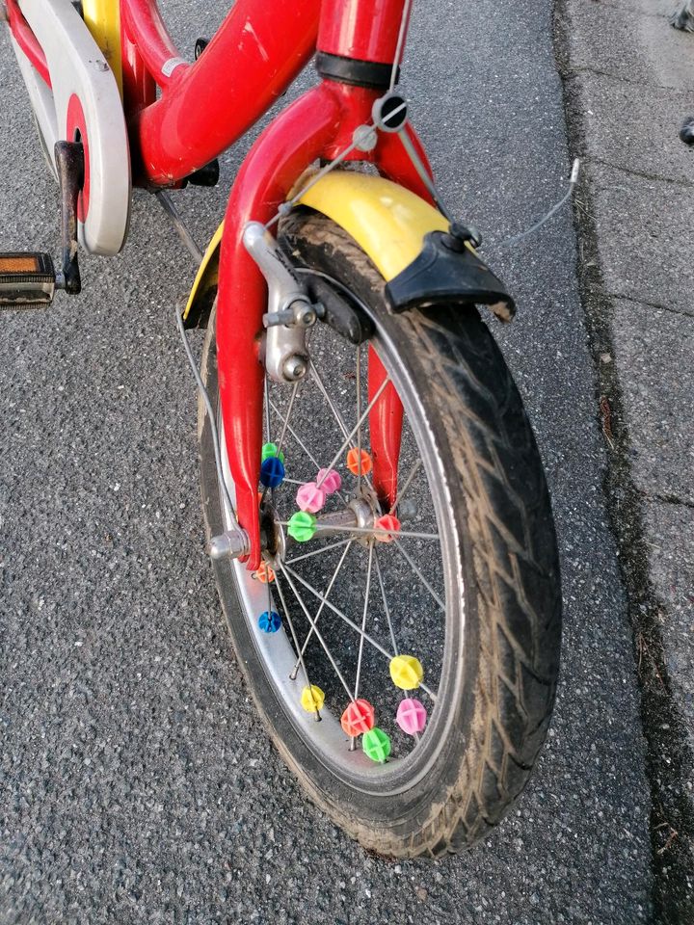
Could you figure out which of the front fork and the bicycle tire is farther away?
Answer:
The front fork
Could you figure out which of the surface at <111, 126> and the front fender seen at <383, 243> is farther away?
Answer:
The surface at <111, 126>
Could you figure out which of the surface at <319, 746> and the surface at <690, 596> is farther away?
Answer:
The surface at <690, 596>
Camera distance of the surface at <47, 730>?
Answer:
75.2 cm
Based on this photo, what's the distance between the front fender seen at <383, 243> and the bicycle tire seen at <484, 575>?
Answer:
16.4 cm
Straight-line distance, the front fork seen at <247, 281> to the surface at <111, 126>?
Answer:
28.1 cm
